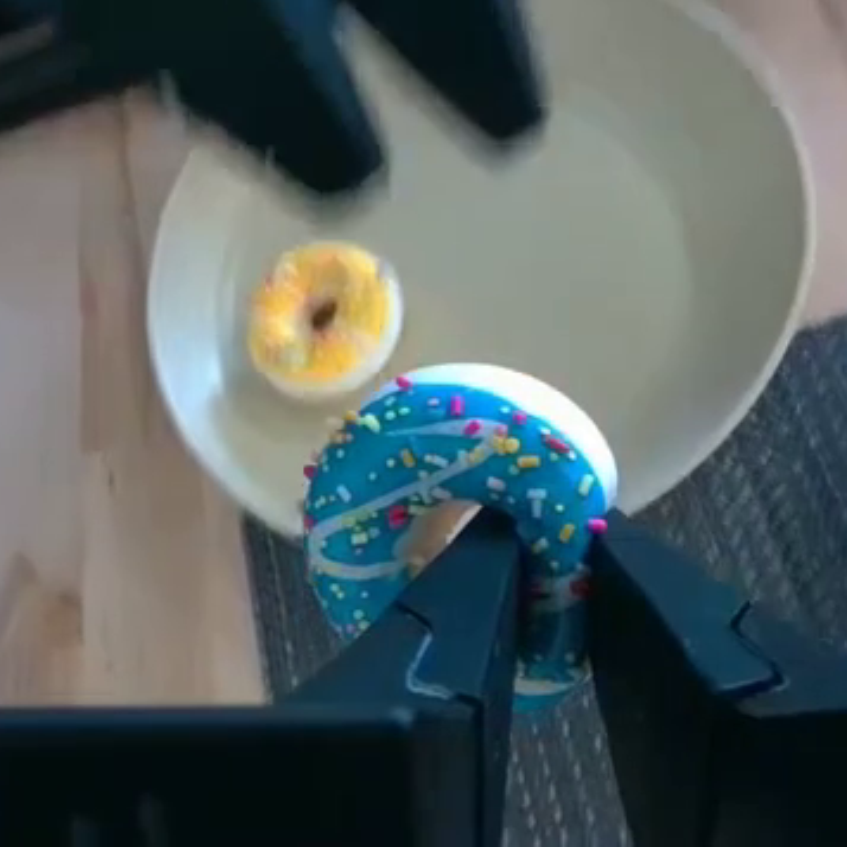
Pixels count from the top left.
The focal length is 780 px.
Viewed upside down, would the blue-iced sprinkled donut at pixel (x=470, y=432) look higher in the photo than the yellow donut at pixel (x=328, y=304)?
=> yes
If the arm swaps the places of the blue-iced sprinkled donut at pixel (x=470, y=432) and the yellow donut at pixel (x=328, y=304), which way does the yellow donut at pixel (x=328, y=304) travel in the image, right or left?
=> right
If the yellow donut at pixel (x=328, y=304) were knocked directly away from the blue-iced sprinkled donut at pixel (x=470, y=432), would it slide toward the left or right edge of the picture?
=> left
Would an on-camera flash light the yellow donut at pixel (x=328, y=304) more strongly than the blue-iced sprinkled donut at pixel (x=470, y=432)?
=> no
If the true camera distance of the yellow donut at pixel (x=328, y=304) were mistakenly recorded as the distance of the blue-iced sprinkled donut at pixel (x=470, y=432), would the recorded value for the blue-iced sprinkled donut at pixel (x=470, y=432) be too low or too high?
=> too high
